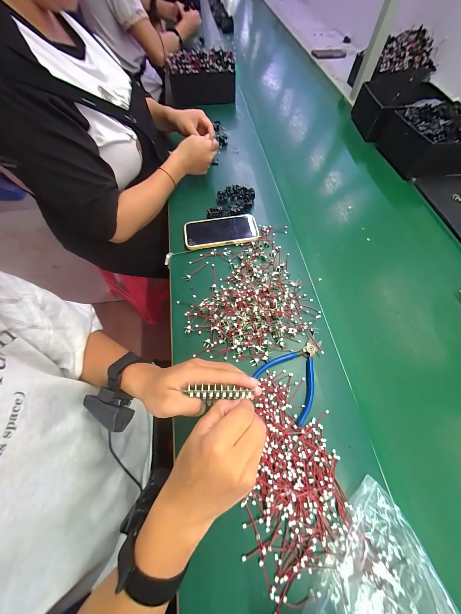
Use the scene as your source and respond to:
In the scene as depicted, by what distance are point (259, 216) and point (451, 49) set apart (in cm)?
109.9

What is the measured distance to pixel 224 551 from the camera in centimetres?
27.7

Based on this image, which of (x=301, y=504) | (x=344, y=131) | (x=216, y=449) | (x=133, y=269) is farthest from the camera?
(x=344, y=131)

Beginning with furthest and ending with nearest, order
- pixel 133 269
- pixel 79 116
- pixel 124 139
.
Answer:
pixel 133 269, pixel 124 139, pixel 79 116

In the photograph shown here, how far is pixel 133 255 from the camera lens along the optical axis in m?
0.637

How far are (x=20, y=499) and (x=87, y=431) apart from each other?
0.099m

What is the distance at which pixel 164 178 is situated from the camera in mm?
510

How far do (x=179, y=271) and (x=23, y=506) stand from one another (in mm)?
389

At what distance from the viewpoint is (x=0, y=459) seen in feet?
0.629

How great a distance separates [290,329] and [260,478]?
228 mm

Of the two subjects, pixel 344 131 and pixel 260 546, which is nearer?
pixel 260 546

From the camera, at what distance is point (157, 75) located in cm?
109.9

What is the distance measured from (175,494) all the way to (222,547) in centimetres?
16.0

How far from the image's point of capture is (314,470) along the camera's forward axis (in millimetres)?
309

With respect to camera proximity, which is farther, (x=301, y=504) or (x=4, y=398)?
(x=301, y=504)

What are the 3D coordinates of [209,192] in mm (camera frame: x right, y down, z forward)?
(-57, -312, 593)

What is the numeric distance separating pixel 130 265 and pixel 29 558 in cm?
63.4

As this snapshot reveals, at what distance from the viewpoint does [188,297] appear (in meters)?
0.444

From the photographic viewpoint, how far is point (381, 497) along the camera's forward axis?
0.291 m

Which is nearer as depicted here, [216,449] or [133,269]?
[216,449]

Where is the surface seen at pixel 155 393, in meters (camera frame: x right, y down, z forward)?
(-0.087, 0.100, 0.251)

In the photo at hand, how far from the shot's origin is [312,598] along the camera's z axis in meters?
0.258

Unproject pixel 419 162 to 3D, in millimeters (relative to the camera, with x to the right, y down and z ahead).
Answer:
(533, -408, 610)
